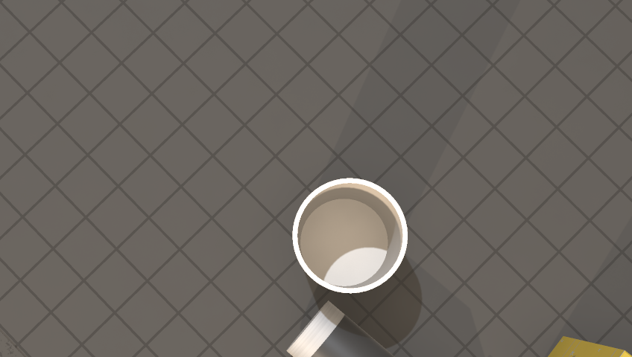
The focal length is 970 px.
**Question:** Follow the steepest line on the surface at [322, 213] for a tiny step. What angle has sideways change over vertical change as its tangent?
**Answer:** 90°.

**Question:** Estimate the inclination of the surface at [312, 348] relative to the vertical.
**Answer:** 67°.

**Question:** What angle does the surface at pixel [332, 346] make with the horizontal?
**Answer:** 3°.

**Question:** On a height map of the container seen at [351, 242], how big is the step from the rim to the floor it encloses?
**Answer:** 11.4cm.

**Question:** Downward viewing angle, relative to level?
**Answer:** 84°.

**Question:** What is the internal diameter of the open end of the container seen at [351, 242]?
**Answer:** 6.4cm.

